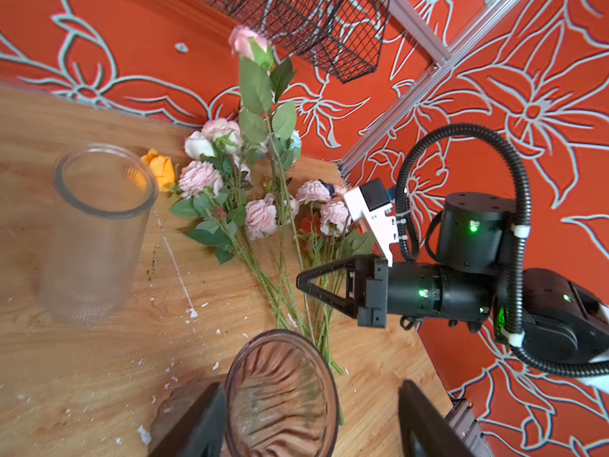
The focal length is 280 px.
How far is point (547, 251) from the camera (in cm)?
59.5
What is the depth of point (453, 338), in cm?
73.6
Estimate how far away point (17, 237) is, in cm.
32.2
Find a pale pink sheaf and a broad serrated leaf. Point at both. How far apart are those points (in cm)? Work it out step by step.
Pale pink sheaf: pixel (198, 175), depth ≈ 43.9 cm
Broad serrated leaf: pixel (283, 117), depth ≈ 53.7 cm
Offset across the image ≈ 17.8 cm
Depth offset = 53.7 − 43.9 = 9.8 cm
Total distance = √(offset across the image² + depth offset²) = √(17.8² + 9.8²) = 20.3 cm
